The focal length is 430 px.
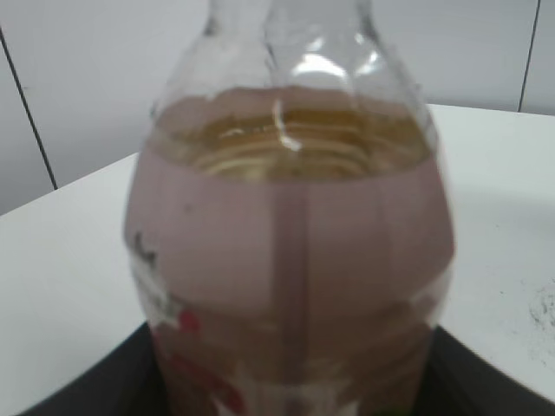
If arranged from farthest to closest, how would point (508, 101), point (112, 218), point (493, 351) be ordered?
1. point (508, 101)
2. point (112, 218)
3. point (493, 351)

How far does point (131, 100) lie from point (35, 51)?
13.0 cm

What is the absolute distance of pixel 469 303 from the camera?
280mm

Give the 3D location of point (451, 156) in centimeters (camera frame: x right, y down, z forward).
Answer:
(18.9, -4.1, 46.6)

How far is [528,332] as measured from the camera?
256 mm

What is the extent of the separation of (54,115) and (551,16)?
0.615m

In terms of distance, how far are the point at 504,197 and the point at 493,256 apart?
93 millimetres

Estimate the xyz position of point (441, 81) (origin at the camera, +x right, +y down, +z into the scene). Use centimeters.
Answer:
(24.1, -16.5, 63.1)

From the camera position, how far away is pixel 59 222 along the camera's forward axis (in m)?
0.379

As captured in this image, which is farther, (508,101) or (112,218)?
(508,101)

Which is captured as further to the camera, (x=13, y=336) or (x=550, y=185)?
(x=550, y=185)

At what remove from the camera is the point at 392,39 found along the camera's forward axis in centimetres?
63.3

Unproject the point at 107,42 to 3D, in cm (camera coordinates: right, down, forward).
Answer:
(-21.2, -18.9, 53.5)

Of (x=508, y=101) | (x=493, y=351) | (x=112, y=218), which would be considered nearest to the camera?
(x=493, y=351)

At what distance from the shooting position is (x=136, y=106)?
593 millimetres

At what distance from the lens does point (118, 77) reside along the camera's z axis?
1.839ft

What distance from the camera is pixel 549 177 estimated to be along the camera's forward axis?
1.352 ft

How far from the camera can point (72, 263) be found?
0.323m

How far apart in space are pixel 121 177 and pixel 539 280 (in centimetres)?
39.4

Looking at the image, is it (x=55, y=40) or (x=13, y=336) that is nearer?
(x=13, y=336)

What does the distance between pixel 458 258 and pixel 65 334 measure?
0.272 m

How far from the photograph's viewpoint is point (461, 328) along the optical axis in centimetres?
26.3

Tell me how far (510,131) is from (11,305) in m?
0.530
